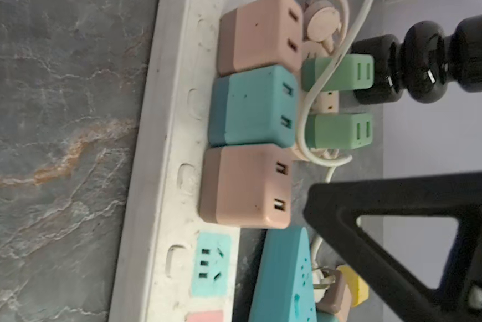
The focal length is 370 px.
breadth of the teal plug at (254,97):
49 millimetres
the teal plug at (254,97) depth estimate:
206 millimetres
